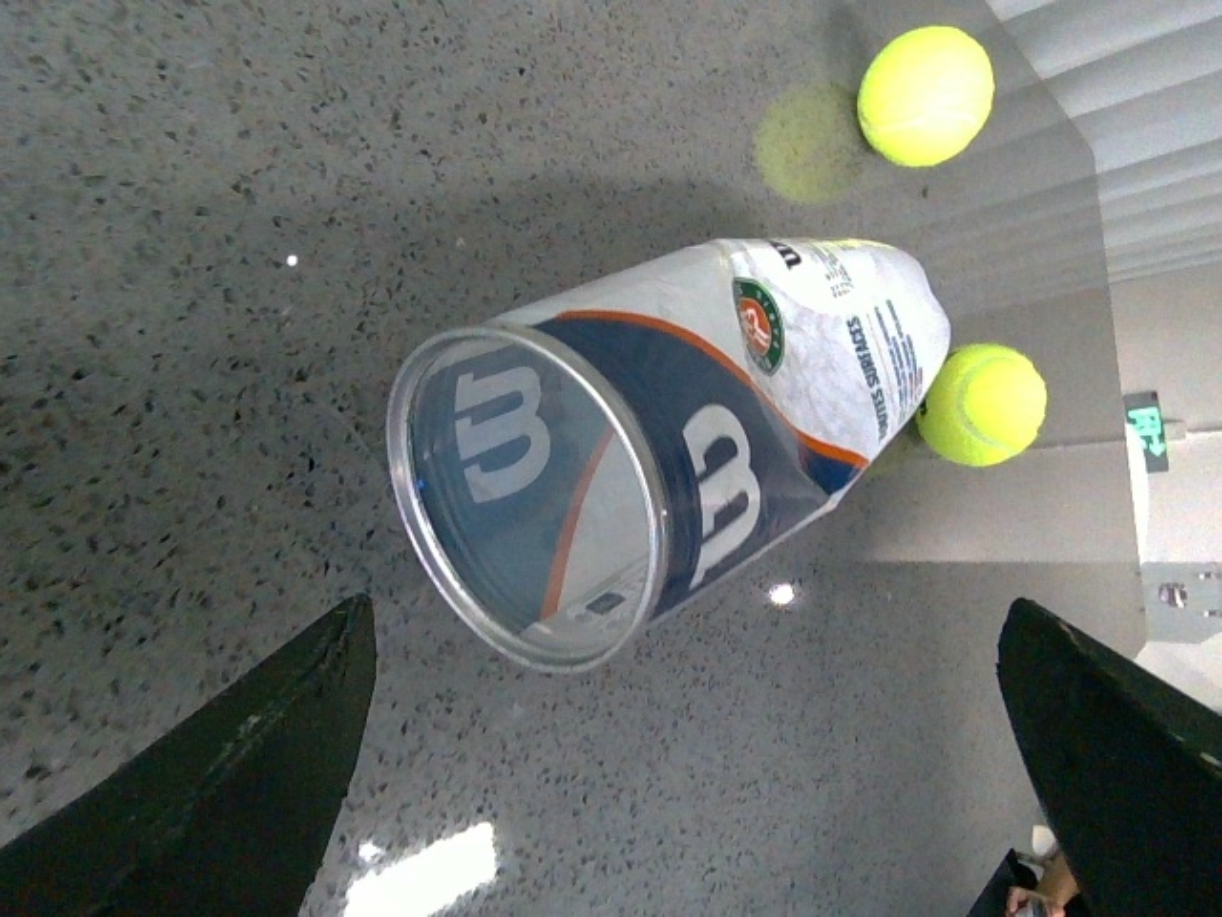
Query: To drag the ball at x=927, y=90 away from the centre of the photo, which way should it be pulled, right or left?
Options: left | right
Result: right
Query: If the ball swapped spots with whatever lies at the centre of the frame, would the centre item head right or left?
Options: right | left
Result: right
